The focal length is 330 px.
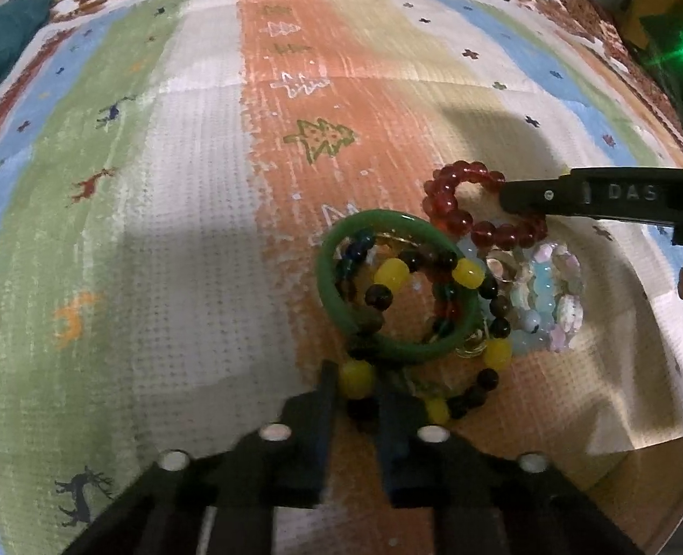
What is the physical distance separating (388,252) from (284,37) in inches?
9.72

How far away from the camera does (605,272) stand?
16.7 cm

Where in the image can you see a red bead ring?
(453,216)

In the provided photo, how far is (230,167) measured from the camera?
164 millimetres

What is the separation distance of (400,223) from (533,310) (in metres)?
0.080

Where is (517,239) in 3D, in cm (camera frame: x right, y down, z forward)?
(8.9, -2.0, 15.1)

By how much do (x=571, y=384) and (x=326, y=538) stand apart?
13.6 cm

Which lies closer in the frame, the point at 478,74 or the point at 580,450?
the point at 580,450

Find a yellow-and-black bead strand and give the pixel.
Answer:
(391, 275)

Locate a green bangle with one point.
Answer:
(330, 280)

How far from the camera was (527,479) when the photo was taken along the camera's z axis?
0.180 feet

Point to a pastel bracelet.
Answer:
(558, 292)

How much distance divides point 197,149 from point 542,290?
20.7 cm

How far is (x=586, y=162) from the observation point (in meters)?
0.222

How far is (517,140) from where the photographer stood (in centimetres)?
21.5

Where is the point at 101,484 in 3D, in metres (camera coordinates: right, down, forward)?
(-0.096, 0.079, 0.085)

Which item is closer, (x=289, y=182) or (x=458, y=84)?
(x=289, y=182)

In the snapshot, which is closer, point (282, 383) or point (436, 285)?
point (282, 383)

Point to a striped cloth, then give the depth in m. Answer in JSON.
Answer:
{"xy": [196, 195], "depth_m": 0.154}

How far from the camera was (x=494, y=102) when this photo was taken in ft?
0.778

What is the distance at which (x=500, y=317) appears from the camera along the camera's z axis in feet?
0.448

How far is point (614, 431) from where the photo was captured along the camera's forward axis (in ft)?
0.398
